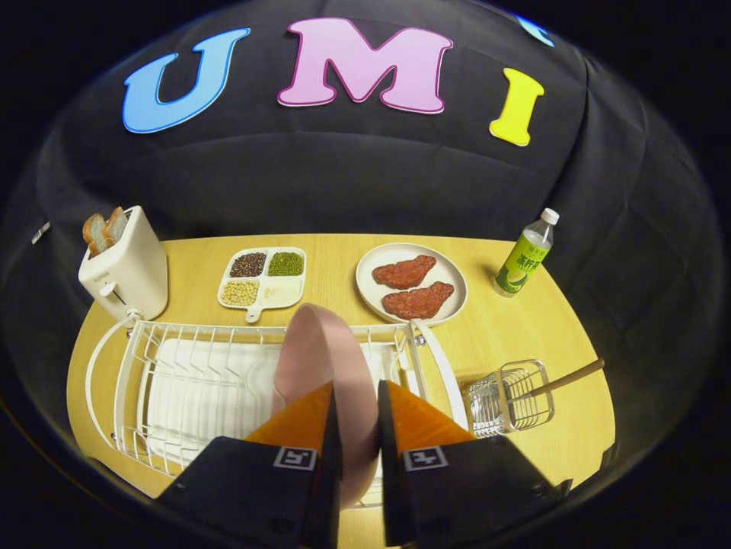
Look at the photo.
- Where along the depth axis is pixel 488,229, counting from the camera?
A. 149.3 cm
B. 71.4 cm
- B.
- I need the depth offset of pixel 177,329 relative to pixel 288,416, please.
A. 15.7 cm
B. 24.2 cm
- A.
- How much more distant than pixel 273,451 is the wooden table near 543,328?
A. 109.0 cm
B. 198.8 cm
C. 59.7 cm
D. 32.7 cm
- D.
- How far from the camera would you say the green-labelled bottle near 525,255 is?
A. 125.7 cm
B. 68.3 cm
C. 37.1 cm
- C.
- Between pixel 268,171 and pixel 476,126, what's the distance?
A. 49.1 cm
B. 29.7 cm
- A.
